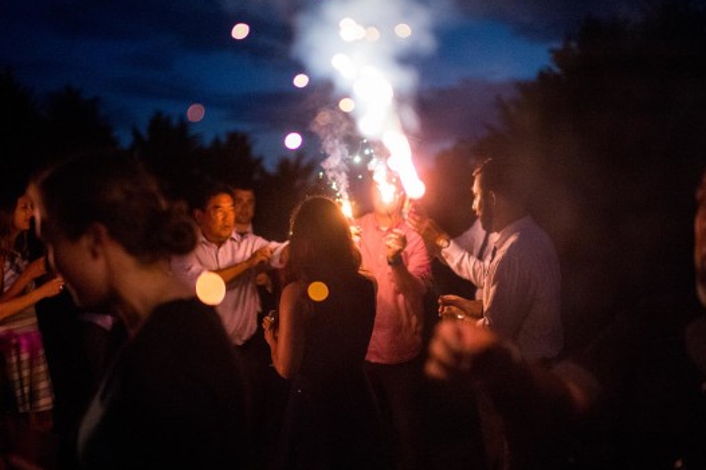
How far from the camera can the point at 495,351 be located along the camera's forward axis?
71.1 inches

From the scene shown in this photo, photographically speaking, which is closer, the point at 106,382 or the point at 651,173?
the point at 106,382

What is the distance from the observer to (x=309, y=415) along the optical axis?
13.2 ft

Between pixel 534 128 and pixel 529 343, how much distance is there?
67.9ft

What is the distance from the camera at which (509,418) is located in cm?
194

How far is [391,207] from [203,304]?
4278 millimetres

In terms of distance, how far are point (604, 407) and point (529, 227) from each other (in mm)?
2922

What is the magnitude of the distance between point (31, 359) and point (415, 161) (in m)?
5.28

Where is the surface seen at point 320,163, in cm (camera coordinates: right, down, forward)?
(-39, -85, 772)

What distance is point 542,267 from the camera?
460 cm

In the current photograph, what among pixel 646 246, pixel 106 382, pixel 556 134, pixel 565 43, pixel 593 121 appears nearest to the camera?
pixel 106 382

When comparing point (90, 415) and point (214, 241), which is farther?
point (214, 241)

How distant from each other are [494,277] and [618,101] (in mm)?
9274

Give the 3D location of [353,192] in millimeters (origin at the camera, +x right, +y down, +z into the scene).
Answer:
(7, -436, 6760)

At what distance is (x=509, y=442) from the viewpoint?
4.50 meters

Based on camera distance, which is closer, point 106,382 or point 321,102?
point 106,382

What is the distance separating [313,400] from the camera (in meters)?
4.04

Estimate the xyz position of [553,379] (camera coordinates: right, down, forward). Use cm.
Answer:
(59, 43, 195)

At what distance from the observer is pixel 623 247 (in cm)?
580

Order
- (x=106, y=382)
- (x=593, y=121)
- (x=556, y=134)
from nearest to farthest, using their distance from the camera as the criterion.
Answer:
(x=106, y=382)
(x=593, y=121)
(x=556, y=134)

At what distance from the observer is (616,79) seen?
62.7 ft

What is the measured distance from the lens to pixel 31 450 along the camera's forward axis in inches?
81.4

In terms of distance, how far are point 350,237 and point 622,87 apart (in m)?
13.9
